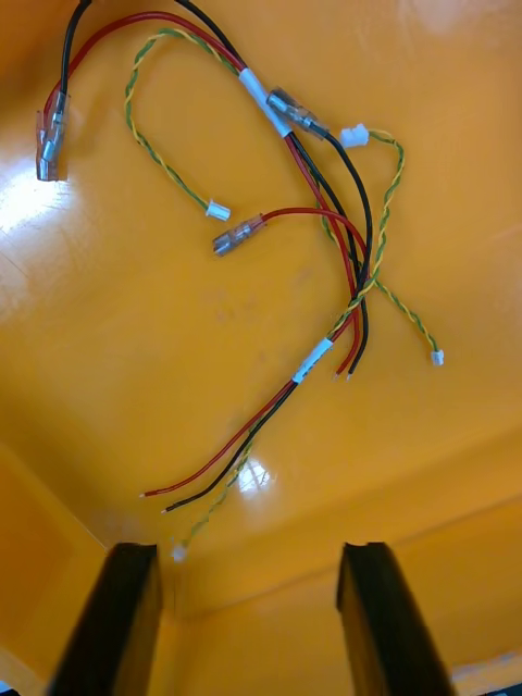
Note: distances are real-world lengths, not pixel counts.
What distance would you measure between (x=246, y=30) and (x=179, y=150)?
43mm

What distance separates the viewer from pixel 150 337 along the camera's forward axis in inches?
7.13

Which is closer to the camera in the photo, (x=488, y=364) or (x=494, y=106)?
(x=494, y=106)

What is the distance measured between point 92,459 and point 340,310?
0.451 ft

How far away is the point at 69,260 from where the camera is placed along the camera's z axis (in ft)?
0.551

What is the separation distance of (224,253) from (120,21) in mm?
81

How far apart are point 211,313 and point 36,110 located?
0.094 metres

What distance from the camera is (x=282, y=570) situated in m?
0.240

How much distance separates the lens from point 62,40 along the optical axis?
0.451 ft

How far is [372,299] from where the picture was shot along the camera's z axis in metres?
0.174

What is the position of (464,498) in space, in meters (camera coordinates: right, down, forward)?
(0.108, 0.077, 0.216)

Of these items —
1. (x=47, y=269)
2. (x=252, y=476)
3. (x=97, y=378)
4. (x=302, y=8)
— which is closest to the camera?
(x=302, y=8)

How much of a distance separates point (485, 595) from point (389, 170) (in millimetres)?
190

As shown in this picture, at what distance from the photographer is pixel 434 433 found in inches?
7.88

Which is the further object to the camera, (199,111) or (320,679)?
(320,679)

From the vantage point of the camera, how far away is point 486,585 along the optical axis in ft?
0.645

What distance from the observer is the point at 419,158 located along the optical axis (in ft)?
0.498

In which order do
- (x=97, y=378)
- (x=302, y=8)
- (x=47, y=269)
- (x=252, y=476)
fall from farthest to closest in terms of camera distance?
(x=252, y=476) > (x=97, y=378) > (x=47, y=269) > (x=302, y=8)

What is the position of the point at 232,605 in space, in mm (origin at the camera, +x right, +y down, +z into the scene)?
(-12, 152, 252)

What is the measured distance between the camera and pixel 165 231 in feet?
0.535

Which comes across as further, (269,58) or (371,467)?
(371,467)

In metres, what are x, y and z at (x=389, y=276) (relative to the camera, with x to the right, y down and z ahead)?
(0.055, -0.028, 0.170)

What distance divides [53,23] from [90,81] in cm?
1.8
